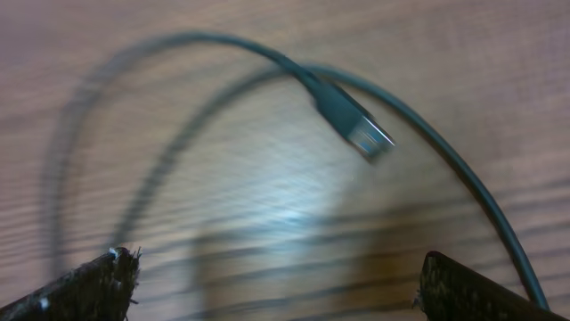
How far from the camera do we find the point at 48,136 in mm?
152

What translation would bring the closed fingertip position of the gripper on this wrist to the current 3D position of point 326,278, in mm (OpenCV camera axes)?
(18, 14, 22)

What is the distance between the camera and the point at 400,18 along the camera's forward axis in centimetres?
13.3

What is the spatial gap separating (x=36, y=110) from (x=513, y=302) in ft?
0.71

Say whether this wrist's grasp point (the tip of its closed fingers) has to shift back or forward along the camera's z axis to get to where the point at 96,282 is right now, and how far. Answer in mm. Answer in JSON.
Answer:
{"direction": "back", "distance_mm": 21}

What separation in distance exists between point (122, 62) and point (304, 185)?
11.7cm

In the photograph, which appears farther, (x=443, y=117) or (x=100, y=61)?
(x=100, y=61)

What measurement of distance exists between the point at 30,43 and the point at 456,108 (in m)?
0.23

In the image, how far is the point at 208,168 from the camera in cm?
13.4

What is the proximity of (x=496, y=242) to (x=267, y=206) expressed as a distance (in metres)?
0.09

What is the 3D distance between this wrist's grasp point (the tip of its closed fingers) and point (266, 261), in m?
0.03

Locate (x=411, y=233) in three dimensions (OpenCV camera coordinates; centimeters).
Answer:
(5.1, 3.0, 11.5)

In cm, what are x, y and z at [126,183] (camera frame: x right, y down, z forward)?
(-7.6, 1.2, 14.0)

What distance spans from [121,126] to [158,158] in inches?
1.12

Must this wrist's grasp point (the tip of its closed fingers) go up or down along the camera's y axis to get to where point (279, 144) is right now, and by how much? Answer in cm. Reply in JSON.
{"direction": "up", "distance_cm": 4.1}

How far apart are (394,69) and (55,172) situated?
175mm

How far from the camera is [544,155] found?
11.3 centimetres

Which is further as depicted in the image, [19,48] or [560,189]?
[19,48]

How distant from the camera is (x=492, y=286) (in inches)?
2.72

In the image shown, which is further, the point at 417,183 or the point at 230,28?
the point at 230,28

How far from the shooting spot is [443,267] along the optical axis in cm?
8.4

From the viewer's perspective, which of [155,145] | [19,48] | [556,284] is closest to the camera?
[556,284]

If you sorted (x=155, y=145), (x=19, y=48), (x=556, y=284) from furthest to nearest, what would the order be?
(x=19, y=48) → (x=155, y=145) → (x=556, y=284)

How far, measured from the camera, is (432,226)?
0.375 feet

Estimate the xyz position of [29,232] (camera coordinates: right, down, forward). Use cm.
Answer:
(-12.6, 3.6, 14.3)

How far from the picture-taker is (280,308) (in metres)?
0.12

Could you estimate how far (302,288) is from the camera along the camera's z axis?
4.63 inches
